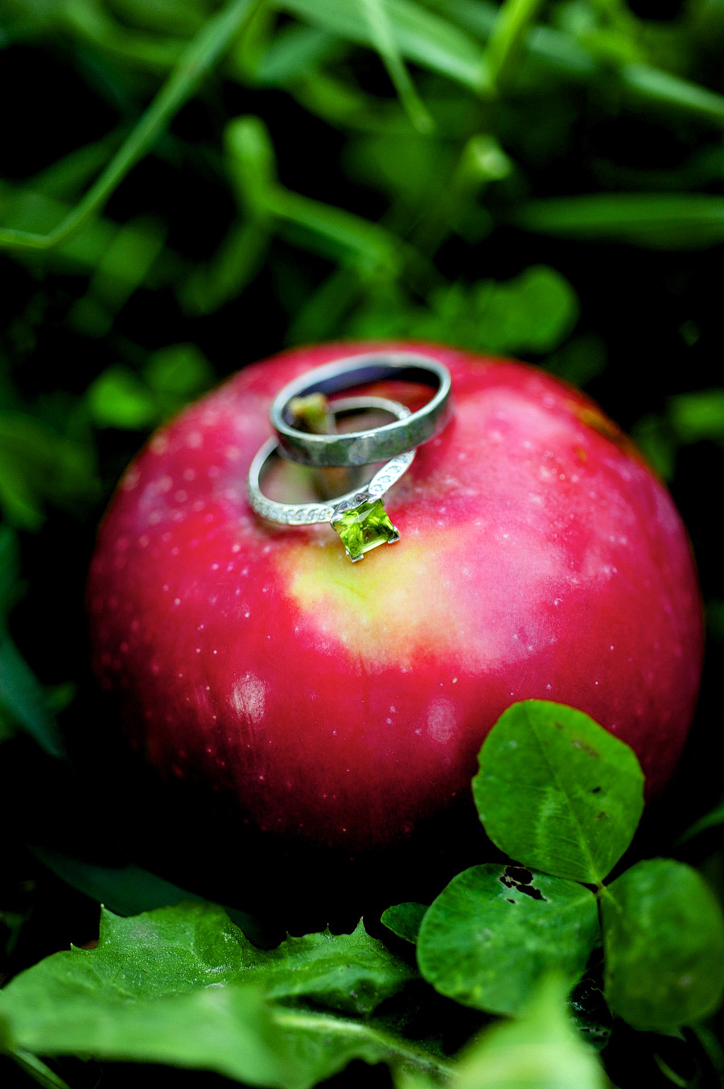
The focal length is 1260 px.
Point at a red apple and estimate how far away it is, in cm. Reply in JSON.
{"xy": [397, 619], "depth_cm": 14.0}
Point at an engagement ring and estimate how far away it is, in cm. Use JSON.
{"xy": [347, 508], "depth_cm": 14.6}
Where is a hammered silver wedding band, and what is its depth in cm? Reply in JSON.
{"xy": [373, 437], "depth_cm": 15.2}
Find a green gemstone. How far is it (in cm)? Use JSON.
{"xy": [365, 528], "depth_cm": 14.4}
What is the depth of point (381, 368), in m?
0.18
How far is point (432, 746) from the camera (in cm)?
14.0
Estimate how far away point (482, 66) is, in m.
0.21
